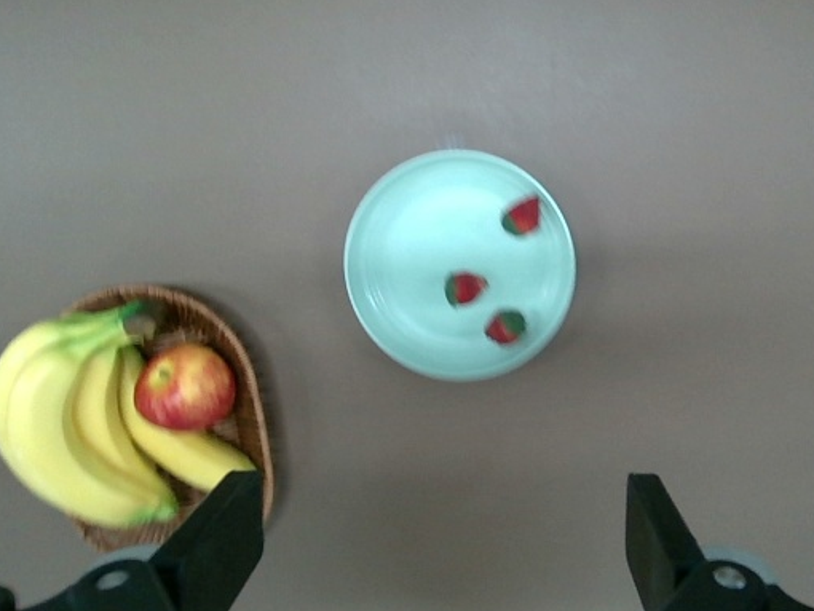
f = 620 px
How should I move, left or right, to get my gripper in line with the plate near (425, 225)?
left

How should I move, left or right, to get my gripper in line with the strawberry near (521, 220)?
right

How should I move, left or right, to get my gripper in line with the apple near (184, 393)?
left

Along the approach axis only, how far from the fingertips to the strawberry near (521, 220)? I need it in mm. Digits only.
374

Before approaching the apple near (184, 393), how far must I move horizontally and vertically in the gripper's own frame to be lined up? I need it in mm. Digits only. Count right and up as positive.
[-239, -84]

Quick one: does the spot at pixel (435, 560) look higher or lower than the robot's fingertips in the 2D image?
lower

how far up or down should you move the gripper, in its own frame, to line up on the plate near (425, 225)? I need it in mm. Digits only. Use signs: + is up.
52

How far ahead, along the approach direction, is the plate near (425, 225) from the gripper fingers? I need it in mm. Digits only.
386

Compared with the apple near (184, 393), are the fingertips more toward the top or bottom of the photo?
bottom

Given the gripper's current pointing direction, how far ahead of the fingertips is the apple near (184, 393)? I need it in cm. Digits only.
33.7

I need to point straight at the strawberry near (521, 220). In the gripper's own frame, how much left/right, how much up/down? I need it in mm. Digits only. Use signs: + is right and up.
[40, 57]

